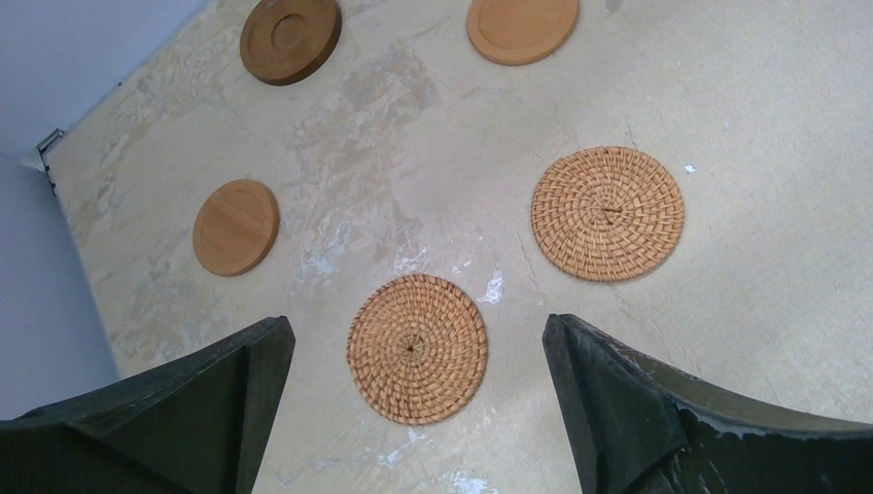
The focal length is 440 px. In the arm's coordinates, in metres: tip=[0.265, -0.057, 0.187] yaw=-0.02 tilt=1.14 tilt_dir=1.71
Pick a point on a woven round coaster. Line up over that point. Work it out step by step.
Woven round coaster: pixel (416, 350)
Going straight down, the gripper lands at: (508, 353)
Gap right in the picture ≈ -0.066 m
Gap up in the picture ≈ 0.004 m
Picture right, in the arm's axes = (cos(yaw), sin(yaw)) = (cos(-0.02), sin(-0.02)) = (1.000, -0.020)
Picture up, in the arm's axes = (-sin(yaw), cos(yaw)) = (0.020, 1.000)
Move = gap right * picture right + gap up * picture up = -0.066 * (1.000, -0.020) + 0.004 * (0.020, 1.000) = (-0.066, 0.005) m
Goal = tip + move = (0.265, -0.057) + (-0.066, 0.005) = (0.199, -0.052) m
Length of the move = sqrt((-0.066)^2 + 0.005^2) = 0.066 m
Lined up before the move (within 0.02 m)? 0.066 >= 0.02, so no
